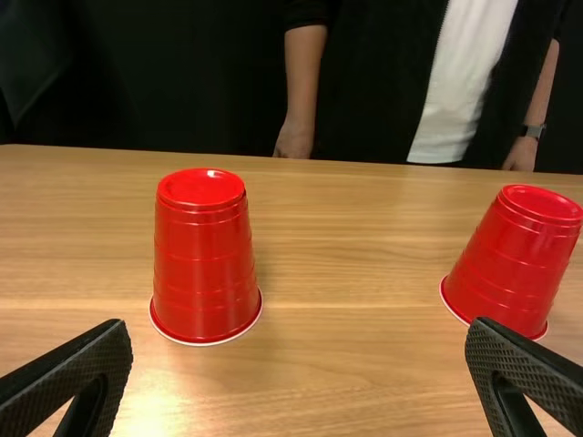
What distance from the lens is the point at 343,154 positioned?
2.274 feet

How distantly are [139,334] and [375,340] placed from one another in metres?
0.188

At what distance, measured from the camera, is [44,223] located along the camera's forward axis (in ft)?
1.272

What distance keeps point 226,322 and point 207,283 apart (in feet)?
0.133

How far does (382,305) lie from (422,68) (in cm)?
46.8

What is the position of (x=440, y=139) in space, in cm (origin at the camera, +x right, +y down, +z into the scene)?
(28.4, -15.0, 69.1)

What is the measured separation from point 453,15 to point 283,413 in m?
0.633

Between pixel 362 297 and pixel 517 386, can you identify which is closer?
pixel 517 386

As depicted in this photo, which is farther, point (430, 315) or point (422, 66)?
point (422, 66)

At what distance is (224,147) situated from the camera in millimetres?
698

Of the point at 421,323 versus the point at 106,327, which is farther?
the point at 421,323

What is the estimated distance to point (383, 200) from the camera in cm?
51.6

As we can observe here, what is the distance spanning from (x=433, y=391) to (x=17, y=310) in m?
0.327

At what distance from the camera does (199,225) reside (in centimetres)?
23.6

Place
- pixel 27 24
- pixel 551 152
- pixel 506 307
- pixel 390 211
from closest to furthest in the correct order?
pixel 506 307 < pixel 390 211 < pixel 27 24 < pixel 551 152

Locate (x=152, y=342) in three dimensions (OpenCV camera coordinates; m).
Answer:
(-0.108, 0.096, 0.269)

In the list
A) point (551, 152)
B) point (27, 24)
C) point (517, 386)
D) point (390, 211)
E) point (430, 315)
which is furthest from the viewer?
point (551, 152)

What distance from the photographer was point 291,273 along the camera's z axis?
35.6 cm

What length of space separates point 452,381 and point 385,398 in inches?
2.21

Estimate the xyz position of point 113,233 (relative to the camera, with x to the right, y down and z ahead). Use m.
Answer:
(-0.197, 0.018, 0.385)

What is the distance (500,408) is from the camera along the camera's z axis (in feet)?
0.226

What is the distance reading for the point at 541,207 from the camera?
0.280 m

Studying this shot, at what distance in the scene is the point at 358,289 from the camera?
13.56 inches
